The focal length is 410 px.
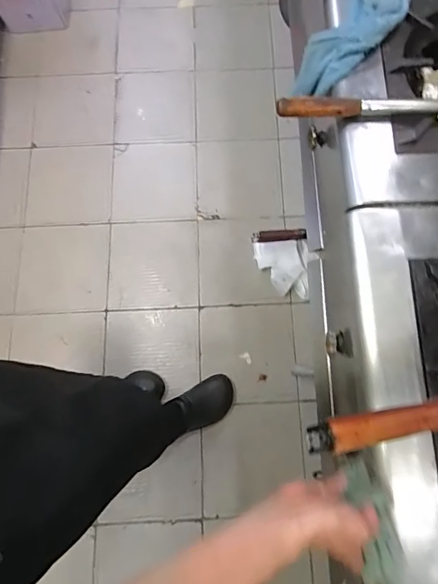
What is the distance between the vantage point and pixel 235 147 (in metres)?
1.46

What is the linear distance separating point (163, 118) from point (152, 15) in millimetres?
465

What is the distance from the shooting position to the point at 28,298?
139.0 cm

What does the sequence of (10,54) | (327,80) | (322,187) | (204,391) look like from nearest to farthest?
(327,80) → (322,187) → (204,391) → (10,54)

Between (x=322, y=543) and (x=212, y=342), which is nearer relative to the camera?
(x=322, y=543)

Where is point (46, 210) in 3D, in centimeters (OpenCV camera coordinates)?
(-60.6, -29.7, 143.5)

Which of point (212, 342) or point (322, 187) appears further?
point (212, 342)

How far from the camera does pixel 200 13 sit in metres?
1.54

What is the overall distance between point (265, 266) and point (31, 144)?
0.97 metres

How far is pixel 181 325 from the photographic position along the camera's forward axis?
134.8 centimetres

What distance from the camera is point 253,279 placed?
4.400 ft

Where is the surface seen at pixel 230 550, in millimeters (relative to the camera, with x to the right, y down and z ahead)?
(12, 246, 431)

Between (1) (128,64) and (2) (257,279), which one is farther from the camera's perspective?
(1) (128,64)

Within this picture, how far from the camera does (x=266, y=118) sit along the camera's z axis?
1.44 m

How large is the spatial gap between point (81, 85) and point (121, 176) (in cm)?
40.6

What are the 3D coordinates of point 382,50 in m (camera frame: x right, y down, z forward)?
(0.256, -0.381, 0.593)

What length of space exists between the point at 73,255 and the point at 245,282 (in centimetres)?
59.2

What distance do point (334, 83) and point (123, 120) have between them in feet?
3.47

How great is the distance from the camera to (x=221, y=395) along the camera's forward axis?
4.033 ft

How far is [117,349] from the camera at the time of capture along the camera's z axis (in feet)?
4.38

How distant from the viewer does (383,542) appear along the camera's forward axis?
1.734 feet

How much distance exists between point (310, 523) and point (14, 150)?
154.6 centimetres

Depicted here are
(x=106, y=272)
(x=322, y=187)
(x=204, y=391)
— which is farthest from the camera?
(x=106, y=272)
